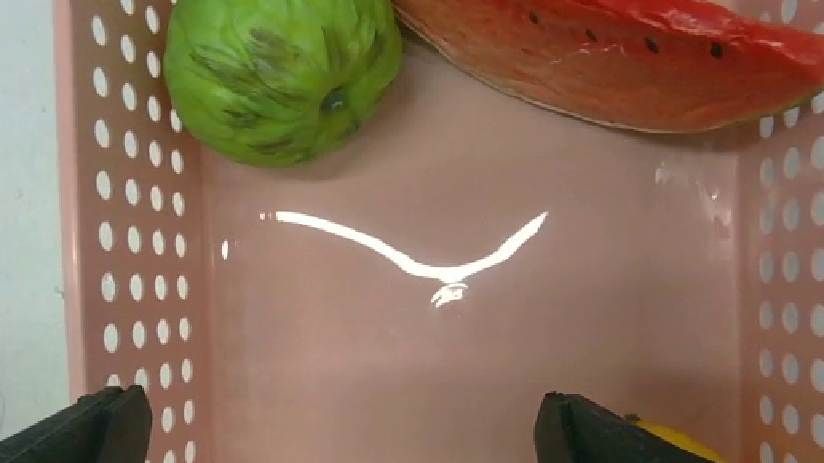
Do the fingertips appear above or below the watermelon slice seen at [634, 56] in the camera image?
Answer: below
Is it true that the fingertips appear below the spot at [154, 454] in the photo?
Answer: no
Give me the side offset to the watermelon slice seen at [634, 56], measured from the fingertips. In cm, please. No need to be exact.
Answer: right 8
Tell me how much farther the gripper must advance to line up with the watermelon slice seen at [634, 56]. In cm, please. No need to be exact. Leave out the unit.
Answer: 10
